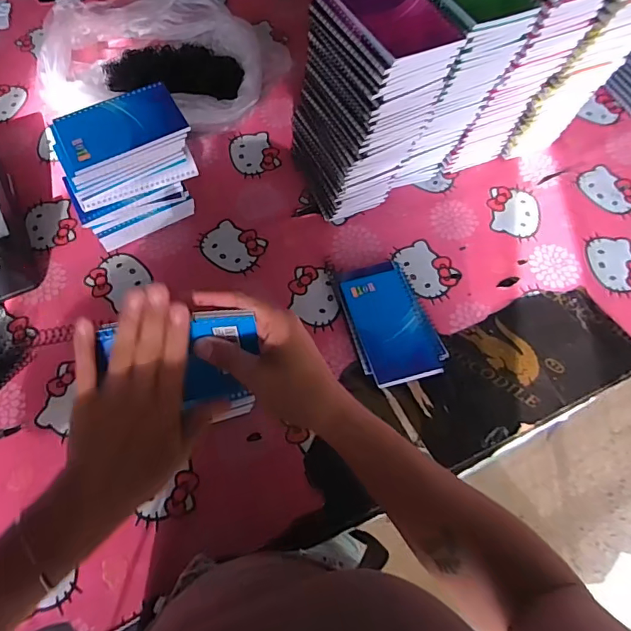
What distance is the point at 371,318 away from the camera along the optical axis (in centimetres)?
61.2

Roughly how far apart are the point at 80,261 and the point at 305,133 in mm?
350

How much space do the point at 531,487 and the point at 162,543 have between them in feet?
4.25

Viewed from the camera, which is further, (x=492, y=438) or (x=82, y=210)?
(x=492, y=438)

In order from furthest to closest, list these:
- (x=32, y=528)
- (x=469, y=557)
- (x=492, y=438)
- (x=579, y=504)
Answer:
1. (x=579, y=504)
2. (x=492, y=438)
3. (x=469, y=557)
4. (x=32, y=528)

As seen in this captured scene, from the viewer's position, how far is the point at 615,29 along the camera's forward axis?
21.68 inches

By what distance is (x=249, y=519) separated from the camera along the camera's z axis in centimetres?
54.8

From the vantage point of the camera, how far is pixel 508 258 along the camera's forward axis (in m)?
0.69

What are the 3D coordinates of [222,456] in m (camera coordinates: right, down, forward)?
(-0.108, 0.152, 0.550)

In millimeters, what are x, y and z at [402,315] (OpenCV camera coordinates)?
(101, -6, 619)

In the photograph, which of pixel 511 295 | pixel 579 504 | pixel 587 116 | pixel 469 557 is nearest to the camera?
pixel 469 557

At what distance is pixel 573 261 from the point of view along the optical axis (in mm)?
706

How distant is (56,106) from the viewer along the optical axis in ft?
2.07

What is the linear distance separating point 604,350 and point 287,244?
41.5 cm

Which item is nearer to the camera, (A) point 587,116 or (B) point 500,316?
(B) point 500,316

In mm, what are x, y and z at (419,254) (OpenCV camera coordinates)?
(136, -89, 674)

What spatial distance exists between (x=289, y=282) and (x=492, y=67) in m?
0.34

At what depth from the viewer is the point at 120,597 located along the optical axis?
493 millimetres

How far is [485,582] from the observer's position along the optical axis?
409 millimetres

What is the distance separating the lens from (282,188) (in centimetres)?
68.6

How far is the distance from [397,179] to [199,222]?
282 millimetres

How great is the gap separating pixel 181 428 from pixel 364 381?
0.28m
